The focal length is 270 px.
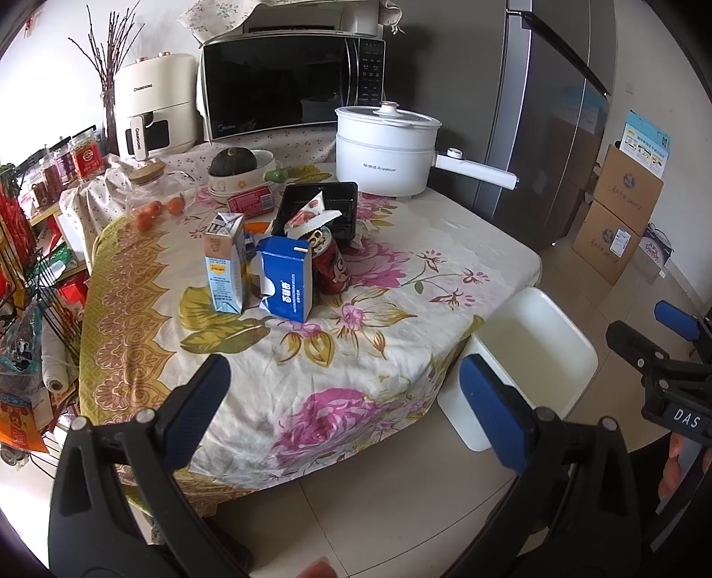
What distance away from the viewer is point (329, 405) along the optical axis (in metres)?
0.255

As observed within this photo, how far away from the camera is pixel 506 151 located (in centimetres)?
51.0

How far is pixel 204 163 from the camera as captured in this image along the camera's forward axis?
1.868 ft

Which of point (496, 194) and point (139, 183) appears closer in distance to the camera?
point (139, 183)

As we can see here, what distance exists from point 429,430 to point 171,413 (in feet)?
1.847

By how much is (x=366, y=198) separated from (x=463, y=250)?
23.5cm

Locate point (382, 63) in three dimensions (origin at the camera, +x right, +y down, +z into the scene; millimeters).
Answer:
(98, -559, 537)

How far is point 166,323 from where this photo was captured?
30.3cm

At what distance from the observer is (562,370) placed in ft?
1.305

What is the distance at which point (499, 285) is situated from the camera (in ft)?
1.224

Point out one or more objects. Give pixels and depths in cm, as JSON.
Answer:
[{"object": "torn blue box", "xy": [285, 278], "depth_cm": 28.8}, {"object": "white electric pot", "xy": [387, 151], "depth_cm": 48.2}, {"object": "crushed red can", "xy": [329, 265], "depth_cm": 30.9}, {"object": "white bin", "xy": [530, 356], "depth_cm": 48.1}, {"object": "microwave", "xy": [289, 85], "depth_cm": 51.0}, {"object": "squash", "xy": [238, 167], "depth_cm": 48.6}]

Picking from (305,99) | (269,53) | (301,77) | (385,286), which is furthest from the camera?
(305,99)

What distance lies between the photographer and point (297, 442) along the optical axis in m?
0.241

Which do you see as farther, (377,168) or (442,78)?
(442,78)

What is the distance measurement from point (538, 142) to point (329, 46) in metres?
0.575

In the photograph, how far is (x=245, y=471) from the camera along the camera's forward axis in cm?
23.3

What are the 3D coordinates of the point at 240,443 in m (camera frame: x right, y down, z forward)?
(-0.099, 0.156, 0.215)

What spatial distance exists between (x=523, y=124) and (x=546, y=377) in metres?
0.568
